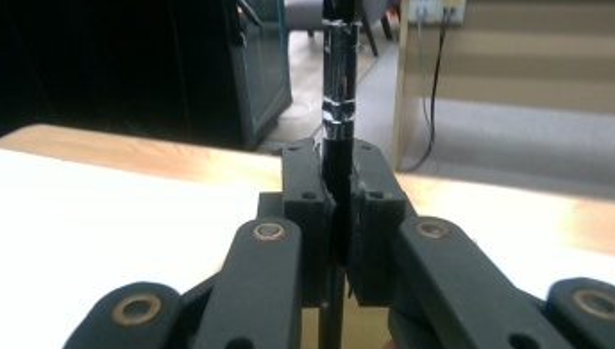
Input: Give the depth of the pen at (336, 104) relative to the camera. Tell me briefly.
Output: Approximately 91mm.
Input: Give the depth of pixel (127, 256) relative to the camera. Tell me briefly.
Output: Approximately 291mm.
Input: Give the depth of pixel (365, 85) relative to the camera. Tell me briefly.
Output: Approximately 2627mm.
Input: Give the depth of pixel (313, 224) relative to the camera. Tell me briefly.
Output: Approximately 85mm.
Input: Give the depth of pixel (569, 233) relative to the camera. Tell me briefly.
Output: Approximately 310mm.
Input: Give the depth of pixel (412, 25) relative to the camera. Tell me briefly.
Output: Approximately 1350mm.
